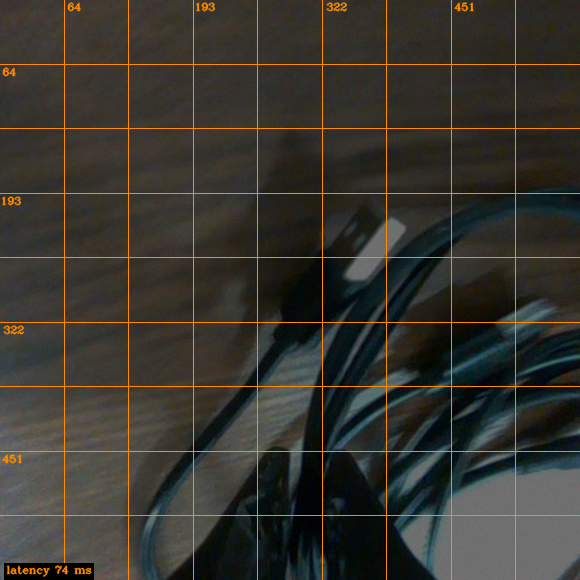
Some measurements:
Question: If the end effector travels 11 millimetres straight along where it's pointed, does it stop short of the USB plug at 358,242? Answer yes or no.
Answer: yes

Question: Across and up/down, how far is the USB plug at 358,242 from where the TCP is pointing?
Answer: right by 8 millimetres, up by 35 millimetres

